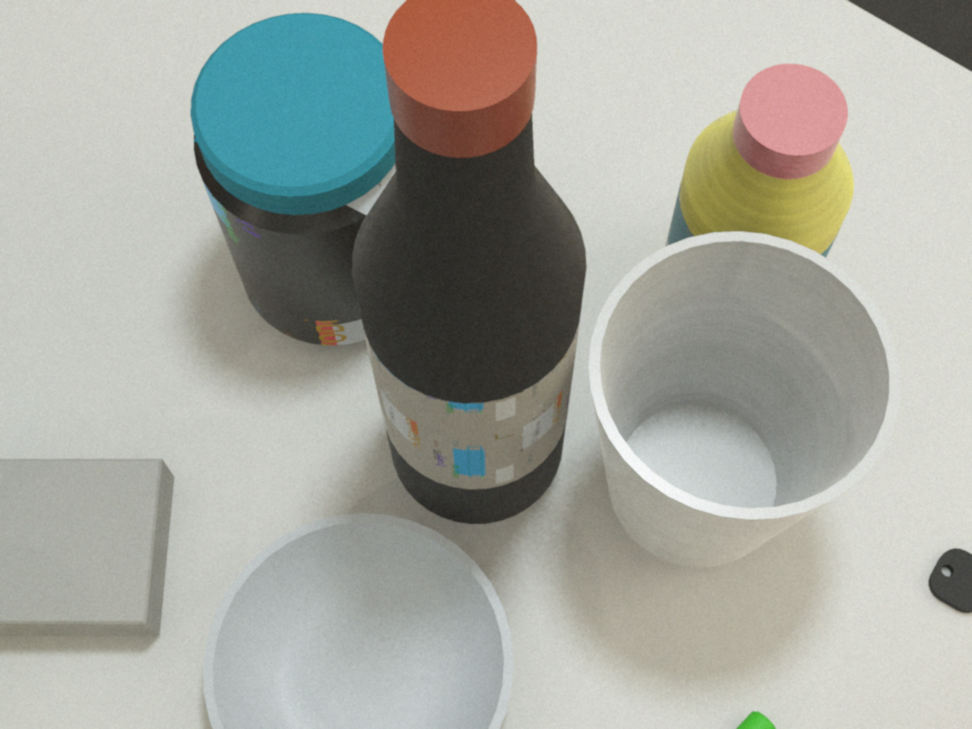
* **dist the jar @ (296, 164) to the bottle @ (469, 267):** 102 millimetres
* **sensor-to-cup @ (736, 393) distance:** 469 millimetres
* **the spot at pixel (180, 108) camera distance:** 535 millimetres
